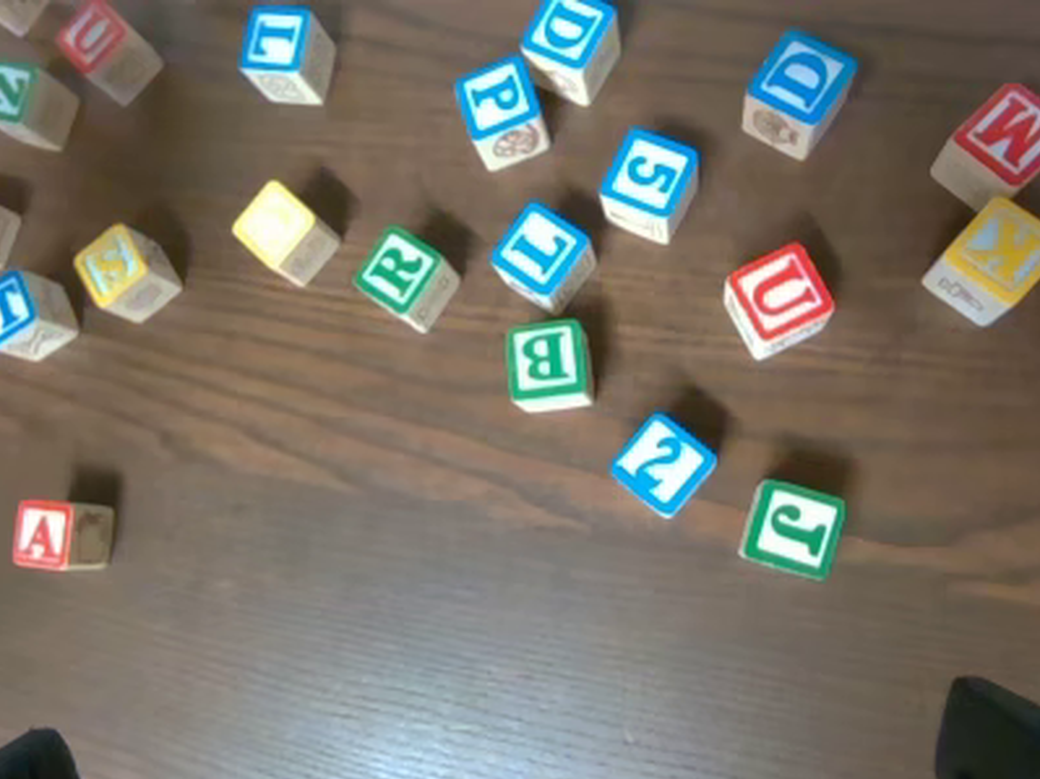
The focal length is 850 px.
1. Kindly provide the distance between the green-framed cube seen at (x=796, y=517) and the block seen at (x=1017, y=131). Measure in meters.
0.158
